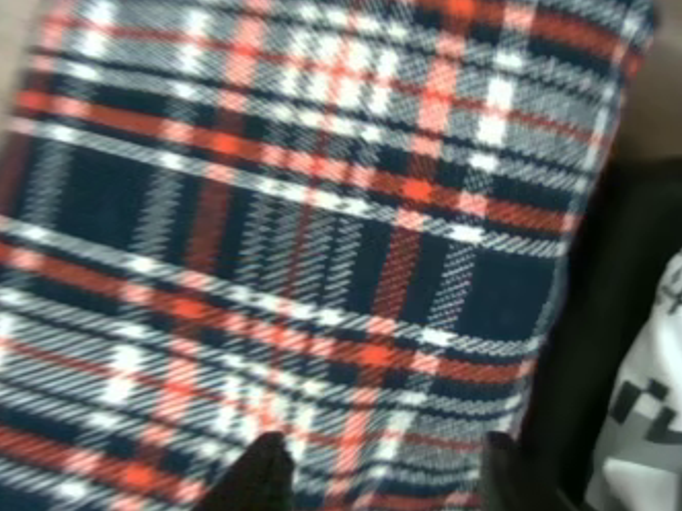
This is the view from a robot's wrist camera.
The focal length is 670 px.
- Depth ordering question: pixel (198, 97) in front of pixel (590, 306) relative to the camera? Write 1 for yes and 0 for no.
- 1
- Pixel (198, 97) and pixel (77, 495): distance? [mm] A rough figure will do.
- 89 mm
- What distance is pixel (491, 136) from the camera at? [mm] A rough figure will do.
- 137 mm
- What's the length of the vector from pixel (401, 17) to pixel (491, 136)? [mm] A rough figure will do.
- 31 mm
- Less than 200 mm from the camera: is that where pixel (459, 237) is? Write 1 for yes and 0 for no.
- 1
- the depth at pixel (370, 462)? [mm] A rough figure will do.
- 149 mm
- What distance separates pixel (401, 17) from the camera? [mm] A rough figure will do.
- 133 mm
